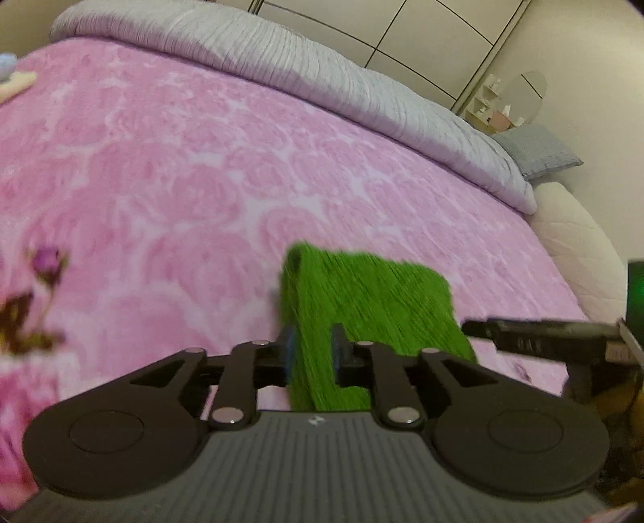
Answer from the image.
Between the grey pillow located at (539, 150) and the grey ribbed duvet located at (322, 68), the one that comes first in depth is the grey ribbed duvet.
Of the pink rose-patterned blanket located at (181, 181) and pixel (479, 373), the camera is farther from the pink rose-patterned blanket located at (181, 181).
The picture puts the green knitted garment located at (374, 305) at a depth of 23.9 cm.
In the real scene, the pink rose-patterned blanket located at (181, 181) and the green knitted garment located at (374, 305) are separated by 25.9 cm, point to point.
distance from pixel (479, 373) to the grey pillow located at (539, 150) is roughly 152.1 cm
Pixel (533, 56) is at a depth of 130.7 cm.
